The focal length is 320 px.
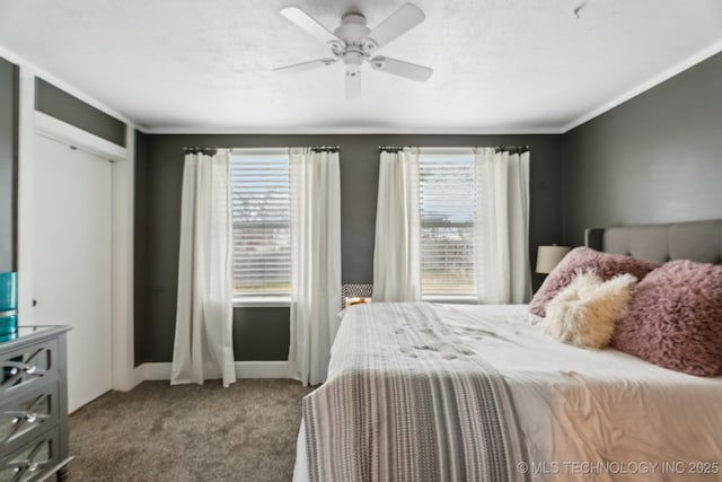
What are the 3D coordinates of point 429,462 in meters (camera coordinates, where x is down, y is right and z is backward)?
(0.72, 0.22, -1.03)

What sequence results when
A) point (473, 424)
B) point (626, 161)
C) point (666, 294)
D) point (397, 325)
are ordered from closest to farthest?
point (473, 424), point (666, 294), point (397, 325), point (626, 161)

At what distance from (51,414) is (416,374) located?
197 cm

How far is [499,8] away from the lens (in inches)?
59.7

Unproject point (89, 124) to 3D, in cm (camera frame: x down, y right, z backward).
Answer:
(-92, -215, -251)

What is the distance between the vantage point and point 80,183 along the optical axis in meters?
2.58

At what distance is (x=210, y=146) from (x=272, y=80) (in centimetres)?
136

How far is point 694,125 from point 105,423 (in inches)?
179

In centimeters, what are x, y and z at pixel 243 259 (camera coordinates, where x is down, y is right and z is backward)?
(18, -120, -323)

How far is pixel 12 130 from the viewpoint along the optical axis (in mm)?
1926

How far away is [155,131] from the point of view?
316 cm

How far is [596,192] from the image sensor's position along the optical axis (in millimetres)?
2812

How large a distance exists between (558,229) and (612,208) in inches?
25.2

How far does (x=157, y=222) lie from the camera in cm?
320

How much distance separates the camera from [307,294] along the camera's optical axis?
3.06 meters

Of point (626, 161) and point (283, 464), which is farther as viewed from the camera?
point (626, 161)

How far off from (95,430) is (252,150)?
8.47 feet

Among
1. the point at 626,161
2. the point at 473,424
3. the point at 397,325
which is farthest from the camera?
the point at 626,161

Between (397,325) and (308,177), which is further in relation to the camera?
(308,177)

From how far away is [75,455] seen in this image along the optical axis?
79.0 inches

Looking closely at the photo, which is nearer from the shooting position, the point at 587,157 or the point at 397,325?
the point at 397,325

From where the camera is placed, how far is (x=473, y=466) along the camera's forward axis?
103 cm

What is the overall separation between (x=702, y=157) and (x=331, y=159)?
268 cm
